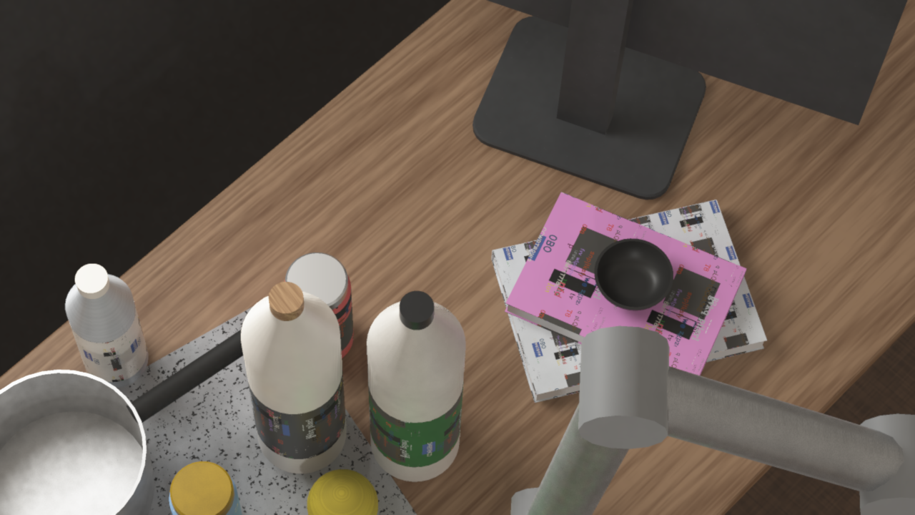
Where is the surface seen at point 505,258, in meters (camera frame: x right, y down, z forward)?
(0.049, 0.001, 2.114)

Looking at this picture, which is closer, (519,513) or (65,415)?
(519,513)

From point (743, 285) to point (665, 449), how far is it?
0.192 meters

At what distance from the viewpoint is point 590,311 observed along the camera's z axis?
6.781ft

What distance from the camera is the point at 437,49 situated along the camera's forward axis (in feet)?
7.375

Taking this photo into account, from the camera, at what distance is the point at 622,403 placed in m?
1.470

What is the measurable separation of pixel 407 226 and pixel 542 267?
0.158 meters

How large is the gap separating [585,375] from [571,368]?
56.2cm

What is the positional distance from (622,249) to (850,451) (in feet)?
1.748

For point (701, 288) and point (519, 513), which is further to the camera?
point (701, 288)

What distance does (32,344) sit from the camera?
8.305 feet

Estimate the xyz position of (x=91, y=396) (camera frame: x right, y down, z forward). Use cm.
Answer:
(-35.5, 13.5, 200.7)

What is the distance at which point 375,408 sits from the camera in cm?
190.9

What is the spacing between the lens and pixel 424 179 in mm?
2176

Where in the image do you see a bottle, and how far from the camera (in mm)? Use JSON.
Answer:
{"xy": [415, 387], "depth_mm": 1816}

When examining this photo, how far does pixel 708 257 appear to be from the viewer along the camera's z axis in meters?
2.097

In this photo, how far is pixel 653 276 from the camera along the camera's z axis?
81.87 inches

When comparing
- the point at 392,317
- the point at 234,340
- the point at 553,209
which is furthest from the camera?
the point at 553,209
